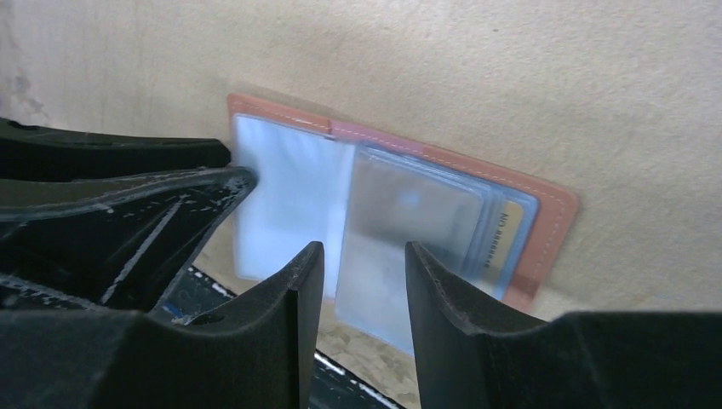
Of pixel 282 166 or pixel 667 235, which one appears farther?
pixel 282 166

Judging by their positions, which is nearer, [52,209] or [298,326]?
[298,326]

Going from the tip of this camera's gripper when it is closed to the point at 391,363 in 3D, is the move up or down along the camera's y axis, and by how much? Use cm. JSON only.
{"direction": "down", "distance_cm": 7.1}

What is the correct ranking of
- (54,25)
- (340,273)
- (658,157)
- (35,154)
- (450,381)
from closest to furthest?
1. (450,381)
2. (658,157)
3. (35,154)
4. (340,273)
5. (54,25)

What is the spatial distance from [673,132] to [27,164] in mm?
222

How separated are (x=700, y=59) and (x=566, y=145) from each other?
0.04m

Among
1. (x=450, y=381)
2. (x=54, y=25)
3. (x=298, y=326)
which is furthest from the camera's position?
(x=54, y=25)

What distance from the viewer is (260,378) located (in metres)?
0.06

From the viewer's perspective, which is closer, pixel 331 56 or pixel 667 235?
pixel 667 235

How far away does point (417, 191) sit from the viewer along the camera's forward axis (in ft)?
0.49

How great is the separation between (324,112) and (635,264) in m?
0.13

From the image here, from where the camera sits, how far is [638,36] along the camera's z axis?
0.10m

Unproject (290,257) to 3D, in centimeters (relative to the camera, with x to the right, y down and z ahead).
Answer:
(-4.3, 2.6, 20.5)

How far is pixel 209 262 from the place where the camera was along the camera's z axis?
0.27 metres

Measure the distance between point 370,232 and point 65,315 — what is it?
5.42 inches

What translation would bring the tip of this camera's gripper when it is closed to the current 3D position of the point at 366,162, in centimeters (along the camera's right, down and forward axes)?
(0.1, -3.6, 0.8)

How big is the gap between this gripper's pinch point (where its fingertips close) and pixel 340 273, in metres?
0.04

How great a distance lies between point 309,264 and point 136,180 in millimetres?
81

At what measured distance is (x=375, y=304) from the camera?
0.18m

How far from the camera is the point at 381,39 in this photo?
5.47 inches

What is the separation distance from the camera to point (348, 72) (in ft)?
0.50

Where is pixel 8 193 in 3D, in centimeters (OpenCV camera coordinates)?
(-11.0, -0.5, 11.1)

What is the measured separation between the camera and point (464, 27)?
0.405ft

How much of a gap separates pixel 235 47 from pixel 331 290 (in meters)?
0.13

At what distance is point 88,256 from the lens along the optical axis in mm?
140

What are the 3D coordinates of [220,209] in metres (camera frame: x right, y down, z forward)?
(-0.069, -0.001, 0.172)

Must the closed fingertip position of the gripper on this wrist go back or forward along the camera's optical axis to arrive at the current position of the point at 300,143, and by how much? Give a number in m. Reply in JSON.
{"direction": "forward", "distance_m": 0.021}
